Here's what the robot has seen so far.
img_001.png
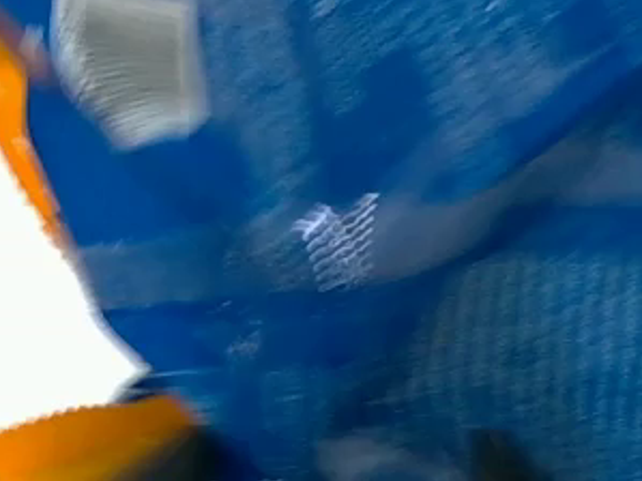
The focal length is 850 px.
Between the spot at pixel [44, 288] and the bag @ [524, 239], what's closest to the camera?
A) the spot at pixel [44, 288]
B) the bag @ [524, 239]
B

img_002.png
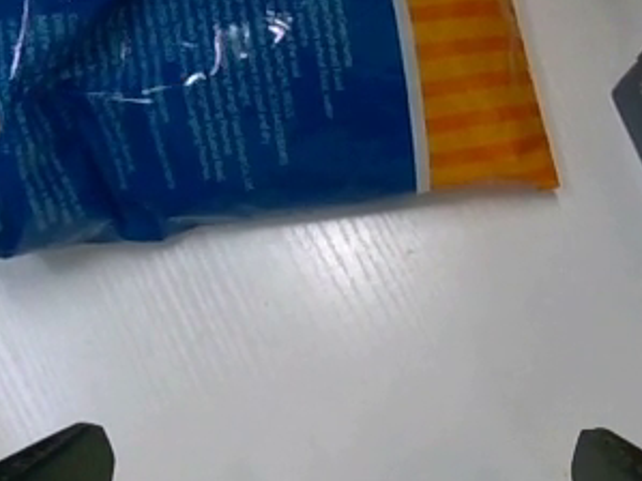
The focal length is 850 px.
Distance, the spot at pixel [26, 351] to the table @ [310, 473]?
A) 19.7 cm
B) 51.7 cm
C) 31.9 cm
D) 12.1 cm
D

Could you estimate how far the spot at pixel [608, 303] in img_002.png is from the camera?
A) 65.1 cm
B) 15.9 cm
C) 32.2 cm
C

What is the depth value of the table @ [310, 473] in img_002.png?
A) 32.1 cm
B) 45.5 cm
A

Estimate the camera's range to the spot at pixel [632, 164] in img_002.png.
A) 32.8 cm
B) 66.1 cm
A

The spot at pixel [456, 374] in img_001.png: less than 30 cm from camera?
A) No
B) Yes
B

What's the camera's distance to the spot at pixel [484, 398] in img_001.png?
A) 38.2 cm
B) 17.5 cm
B

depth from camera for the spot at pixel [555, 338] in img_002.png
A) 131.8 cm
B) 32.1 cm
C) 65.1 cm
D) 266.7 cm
B

